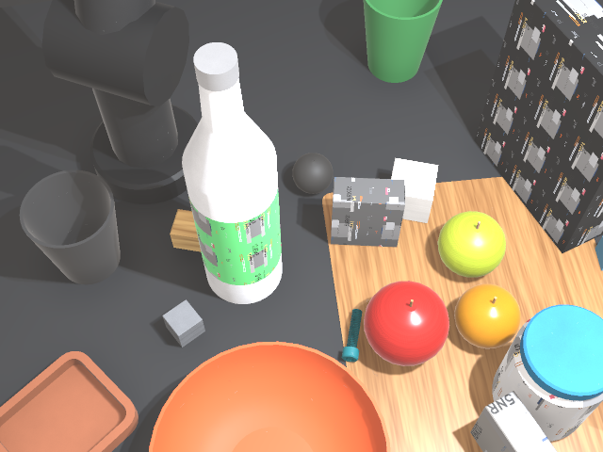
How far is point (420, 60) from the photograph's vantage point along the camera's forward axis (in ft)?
3.00

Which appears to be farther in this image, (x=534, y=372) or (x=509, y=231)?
(x=509, y=231)

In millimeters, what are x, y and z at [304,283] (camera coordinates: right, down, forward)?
(3, 58, 788)

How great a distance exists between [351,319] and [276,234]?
116 mm

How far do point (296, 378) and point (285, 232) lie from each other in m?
0.17

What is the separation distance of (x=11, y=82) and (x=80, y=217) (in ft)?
0.79

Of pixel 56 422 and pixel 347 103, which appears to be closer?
pixel 56 422

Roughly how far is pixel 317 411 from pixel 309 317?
9.8 centimetres

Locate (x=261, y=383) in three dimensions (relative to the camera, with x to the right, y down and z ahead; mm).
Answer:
(-36, 141, 712)

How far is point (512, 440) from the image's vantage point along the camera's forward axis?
63.3cm

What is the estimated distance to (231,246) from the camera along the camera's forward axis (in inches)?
26.82

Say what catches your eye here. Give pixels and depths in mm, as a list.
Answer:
- block (184, 323): 737 mm
- bolt (352, 338): 743 mm

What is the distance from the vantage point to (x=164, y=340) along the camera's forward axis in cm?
75.7

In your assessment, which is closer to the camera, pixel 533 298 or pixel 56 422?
pixel 56 422

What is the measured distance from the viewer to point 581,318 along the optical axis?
0.64m

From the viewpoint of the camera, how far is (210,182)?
0.61 m

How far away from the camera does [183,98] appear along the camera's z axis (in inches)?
36.07

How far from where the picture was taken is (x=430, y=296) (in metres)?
0.71
